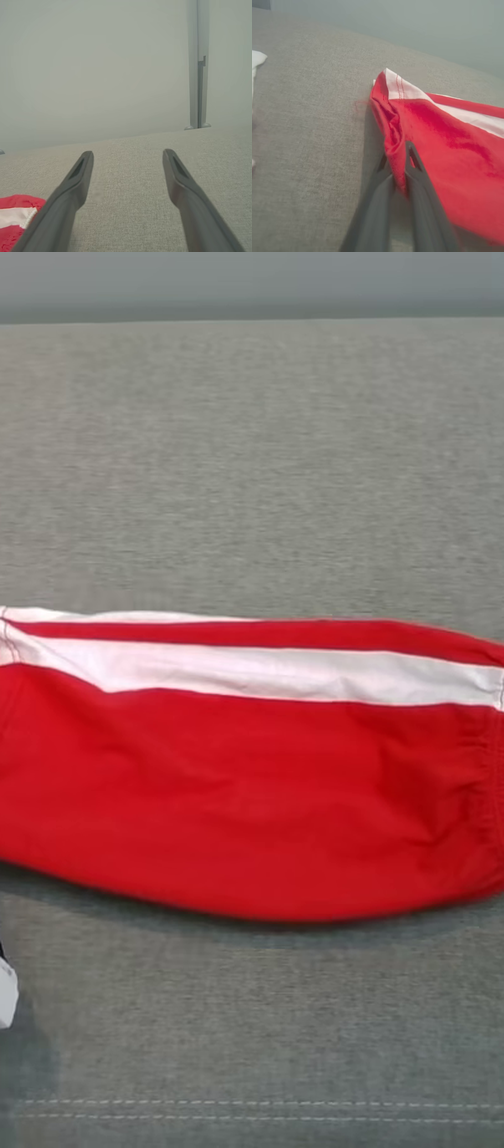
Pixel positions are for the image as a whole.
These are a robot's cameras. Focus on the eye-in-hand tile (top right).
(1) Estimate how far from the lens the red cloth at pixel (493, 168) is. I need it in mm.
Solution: ~149 millimeters
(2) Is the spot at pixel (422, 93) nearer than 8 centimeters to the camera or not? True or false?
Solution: False
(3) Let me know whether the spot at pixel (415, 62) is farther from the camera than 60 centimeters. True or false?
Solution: False
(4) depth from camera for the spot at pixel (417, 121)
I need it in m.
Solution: ~0.164 meters
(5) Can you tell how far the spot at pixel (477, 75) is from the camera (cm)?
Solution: ~33.6 centimeters
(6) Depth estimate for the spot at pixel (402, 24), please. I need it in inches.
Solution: ~23.3 inches
